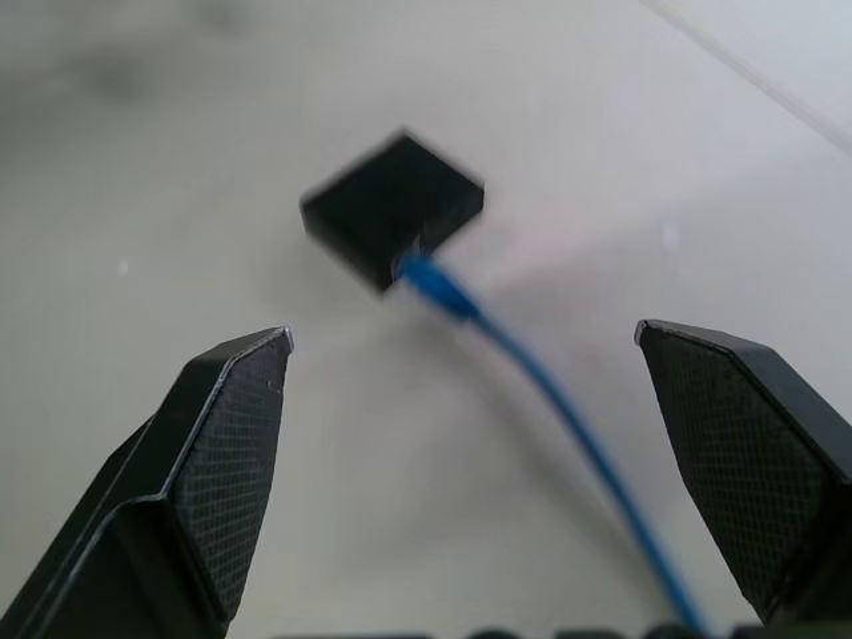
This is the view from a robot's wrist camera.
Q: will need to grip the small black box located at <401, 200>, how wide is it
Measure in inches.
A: 2.0 in
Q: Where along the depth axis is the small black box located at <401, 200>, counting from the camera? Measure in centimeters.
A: 18.2 cm
